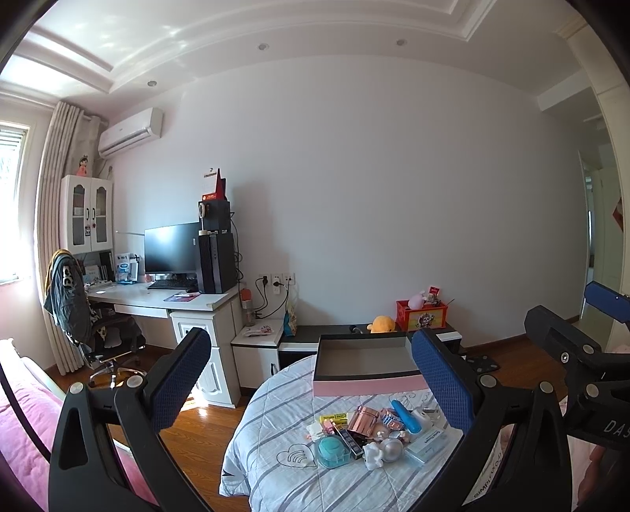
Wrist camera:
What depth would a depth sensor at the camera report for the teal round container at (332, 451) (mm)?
308 mm
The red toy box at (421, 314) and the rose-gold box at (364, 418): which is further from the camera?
the red toy box
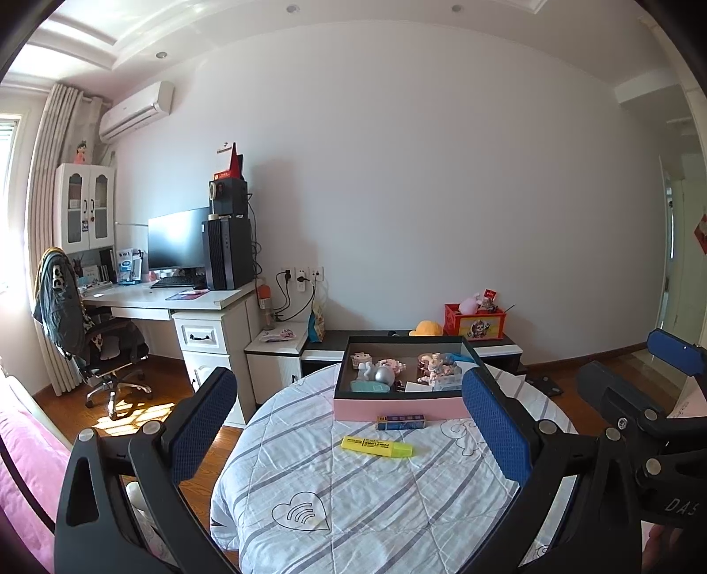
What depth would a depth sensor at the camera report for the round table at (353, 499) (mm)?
261 mm
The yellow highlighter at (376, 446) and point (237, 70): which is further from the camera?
point (237, 70)
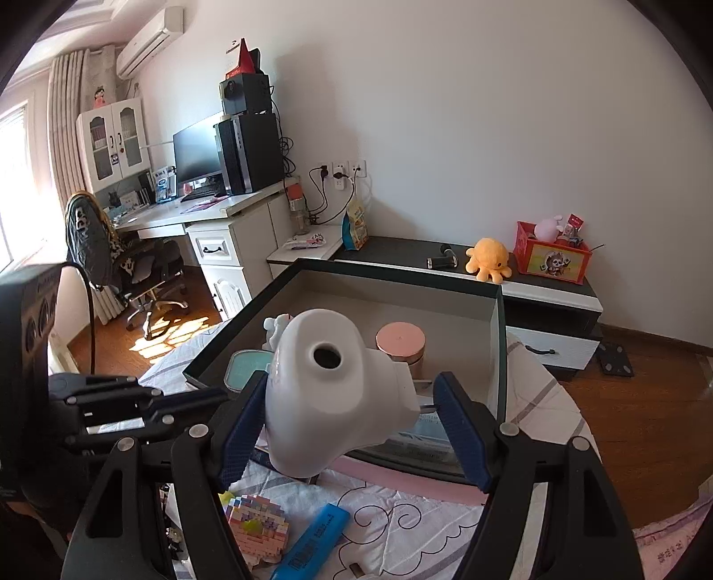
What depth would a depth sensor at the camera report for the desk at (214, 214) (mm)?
971 mm
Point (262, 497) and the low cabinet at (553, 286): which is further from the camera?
the low cabinet at (553, 286)
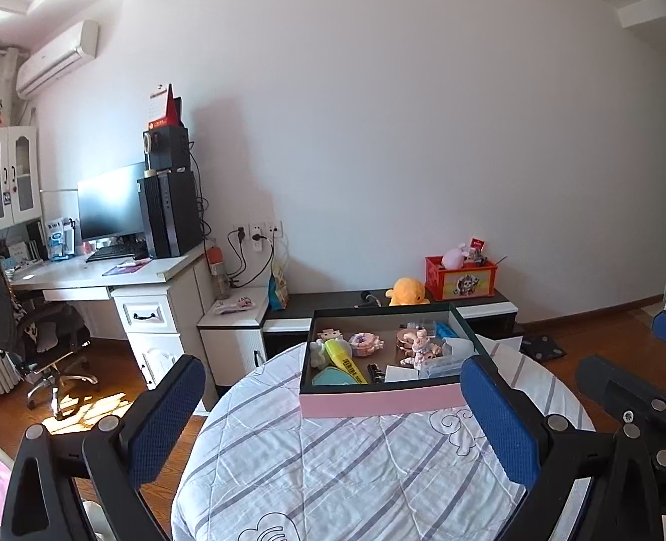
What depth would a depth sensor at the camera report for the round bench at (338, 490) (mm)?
282 mm
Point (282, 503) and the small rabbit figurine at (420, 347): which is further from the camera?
the small rabbit figurine at (420, 347)
